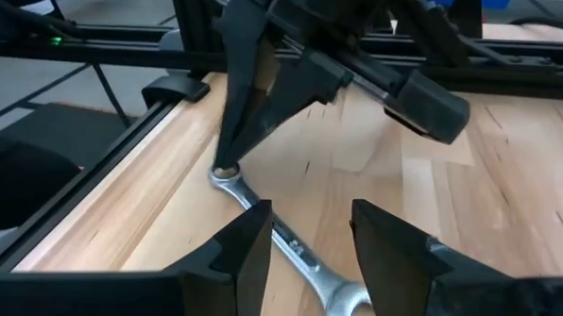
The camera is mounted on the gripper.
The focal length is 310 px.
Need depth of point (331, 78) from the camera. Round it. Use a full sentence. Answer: Measured from the camera, point (331, 78) is 14 cm away.
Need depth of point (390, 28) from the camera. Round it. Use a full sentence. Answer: Measured from the camera, point (390, 28) is 28 cm away.
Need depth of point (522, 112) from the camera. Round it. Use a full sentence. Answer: Measured from the camera, point (522, 112) is 22 cm away.
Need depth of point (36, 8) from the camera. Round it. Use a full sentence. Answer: Measured from the camera, point (36, 8) is 36 cm away.
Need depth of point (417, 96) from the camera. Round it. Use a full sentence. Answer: Measured from the camera, point (417, 96) is 13 cm away.
